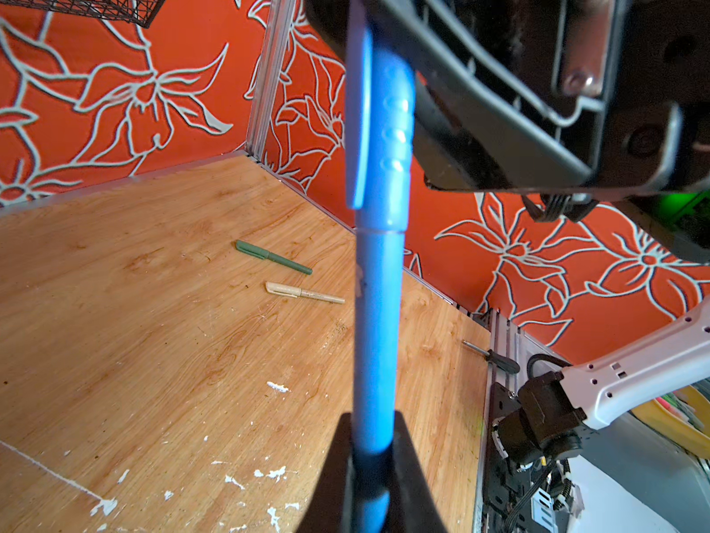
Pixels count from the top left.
i need the depth for the spot at pixel (x=26, y=149)
Give it in cm. Format: JSON
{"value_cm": 42.6}
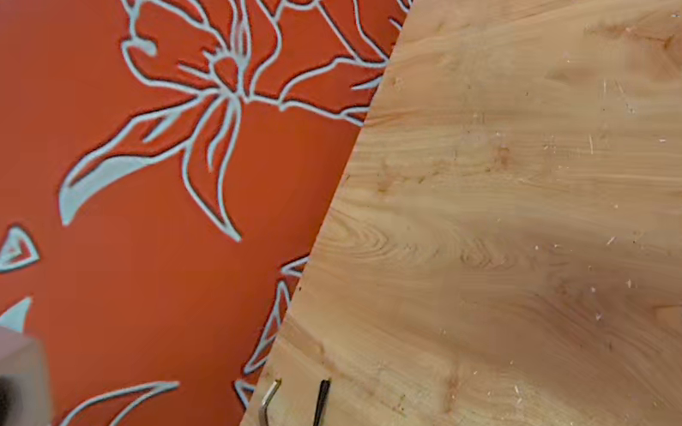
i need the depth for the spot at pixel (x=23, y=19)
Give it in cm. Format: JSON
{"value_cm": 64.5}
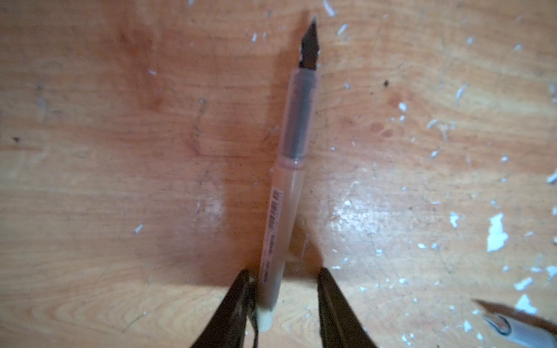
i need the depth for the spot at pixel (x=278, y=190)
Give it in cm. Format: JSON
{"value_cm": 7.4}
